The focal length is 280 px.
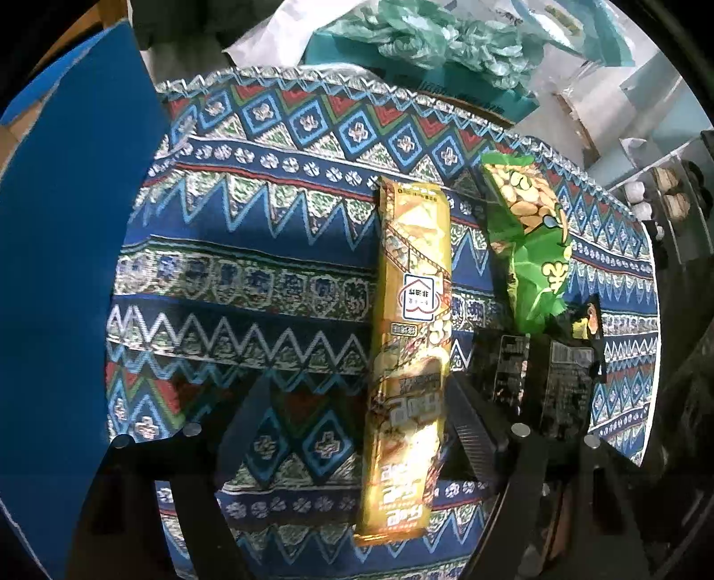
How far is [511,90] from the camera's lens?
0.818 ft

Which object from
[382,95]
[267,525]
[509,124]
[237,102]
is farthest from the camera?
[509,124]

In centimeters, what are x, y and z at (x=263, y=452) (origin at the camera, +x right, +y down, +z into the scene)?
(-4.9, 8.1, 12.5)

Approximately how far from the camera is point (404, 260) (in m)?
0.138

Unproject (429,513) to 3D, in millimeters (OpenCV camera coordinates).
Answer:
(42, 122, 118)

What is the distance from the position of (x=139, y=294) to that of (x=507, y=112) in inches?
19.18

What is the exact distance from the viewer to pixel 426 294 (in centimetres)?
13.7

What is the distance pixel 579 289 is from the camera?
0.684 ft

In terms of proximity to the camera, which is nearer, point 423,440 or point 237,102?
point 423,440

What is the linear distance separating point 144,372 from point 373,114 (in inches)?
8.89

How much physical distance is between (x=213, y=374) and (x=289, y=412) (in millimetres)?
45

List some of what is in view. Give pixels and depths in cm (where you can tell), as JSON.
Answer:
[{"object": "long gold snack pack", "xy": [412, 335], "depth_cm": 13.3}, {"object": "patterned cloth", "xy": [267, 249], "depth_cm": 14.4}, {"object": "blue box", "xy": [67, 267]}]

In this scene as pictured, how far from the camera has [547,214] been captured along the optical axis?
13.6 centimetres

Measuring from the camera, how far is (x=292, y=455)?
13.2cm

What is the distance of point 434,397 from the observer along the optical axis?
129 mm

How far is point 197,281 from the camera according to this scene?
12.6cm

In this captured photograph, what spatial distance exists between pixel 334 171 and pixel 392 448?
16.6 cm

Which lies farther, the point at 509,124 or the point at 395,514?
the point at 509,124
